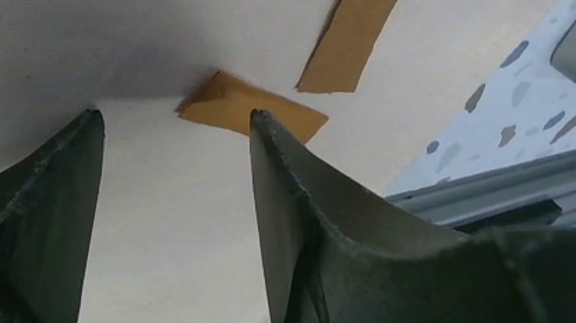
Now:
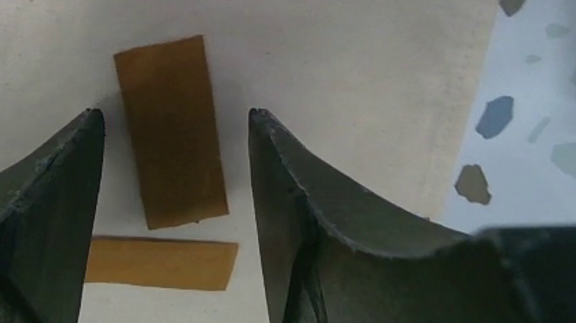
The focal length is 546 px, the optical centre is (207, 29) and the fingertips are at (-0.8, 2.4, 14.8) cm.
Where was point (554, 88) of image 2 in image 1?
[547, 43]
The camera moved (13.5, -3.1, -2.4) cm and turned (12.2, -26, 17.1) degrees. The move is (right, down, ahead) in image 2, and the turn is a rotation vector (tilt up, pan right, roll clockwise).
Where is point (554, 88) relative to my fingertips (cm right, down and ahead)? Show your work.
Same point in image 1: (547, 43)
Lens distortion: small
Corrected for the turn = (547, 43) rotated by (-12.2, 26, -17.1) degrees = (1082, -11)
Shift in x = 1082 - 554 = 528 px
Pixels from centre = 1082 - 207 = 875 px
Depth = (focal length · move right - pixels from centre · move ahead) / shift = (546 · 13.5 - 875 · (-2.4)) / 528 = (7371 - (-2100)) / 528 = 9471 / 528 = 17.9 cm
Right of the camera = (x - centre x) · depth / focal length = (554 - 207) · 17.9 / 546 = 11.4 cm
Down from the camera = (y - centre y) · depth / focal length = (88 - 29) · 17.9 / 546 = 1.9 cm
Offset = (right, down, depth) - fingertips = (11.4, 1.9, 17.9) - (-0.8, 2.4, 14.8) = (12.2, -0.5, 3.1) cm
Would the fingertips close on that exact spot? no
